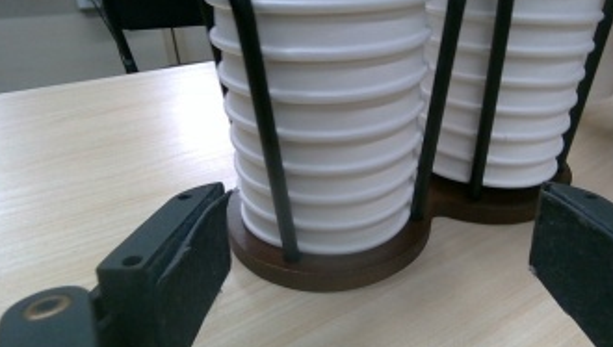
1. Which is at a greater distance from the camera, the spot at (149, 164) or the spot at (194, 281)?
The spot at (149, 164)
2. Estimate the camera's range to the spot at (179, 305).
74 mm
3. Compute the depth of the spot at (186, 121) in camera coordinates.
344 mm
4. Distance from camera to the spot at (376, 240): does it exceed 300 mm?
No
